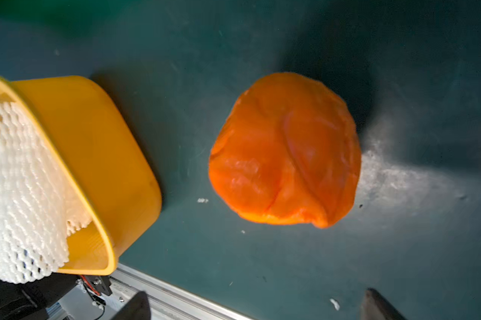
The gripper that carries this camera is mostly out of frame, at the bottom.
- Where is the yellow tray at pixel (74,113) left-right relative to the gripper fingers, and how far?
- Left: 0.130 m
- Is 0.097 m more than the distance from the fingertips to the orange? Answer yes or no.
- Yes
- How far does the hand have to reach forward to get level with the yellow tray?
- About 0.118 m
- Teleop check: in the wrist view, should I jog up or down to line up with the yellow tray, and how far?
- Up: 0.036 m
